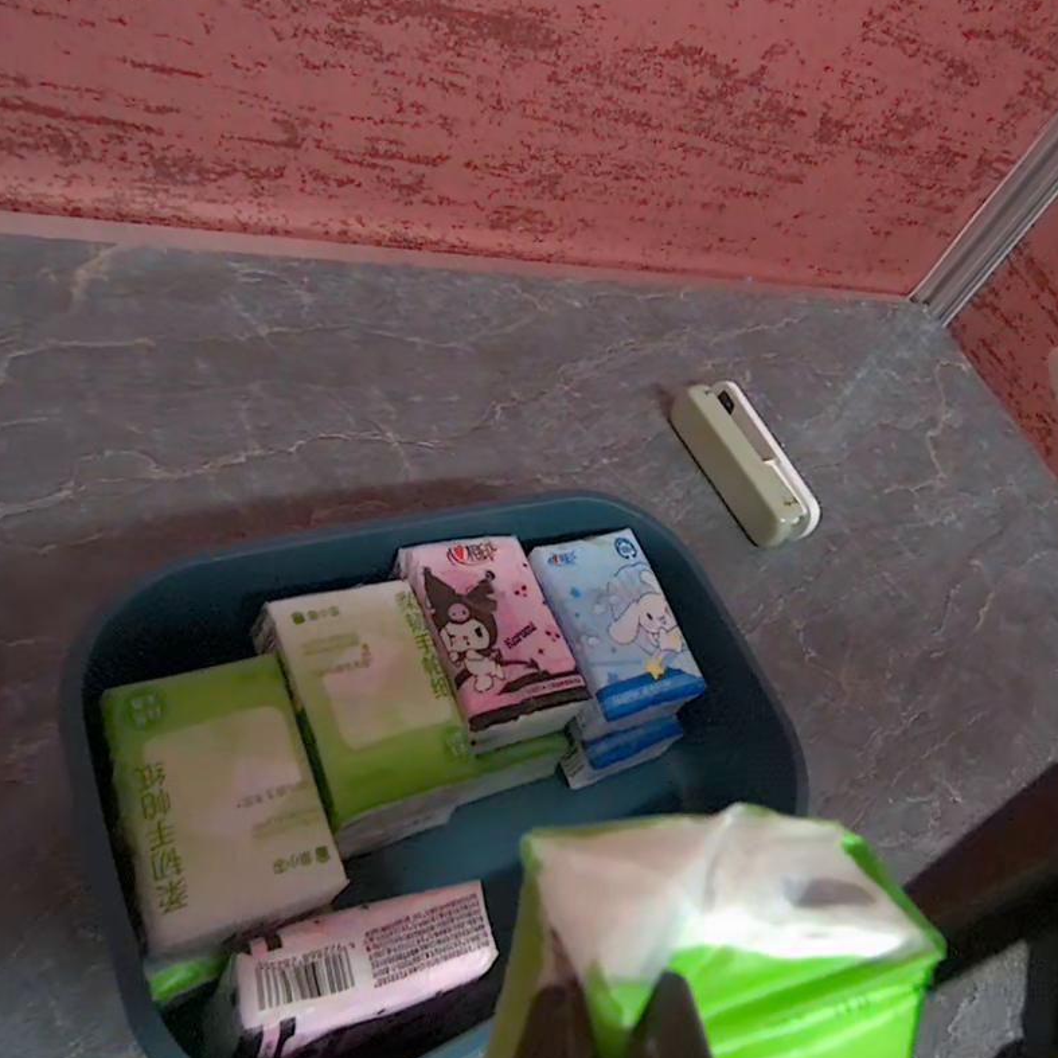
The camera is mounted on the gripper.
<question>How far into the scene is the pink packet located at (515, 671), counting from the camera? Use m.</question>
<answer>Approximately 0.333 m</answer>
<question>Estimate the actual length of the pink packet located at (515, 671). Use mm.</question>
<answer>Approximately 76 mm</answer>
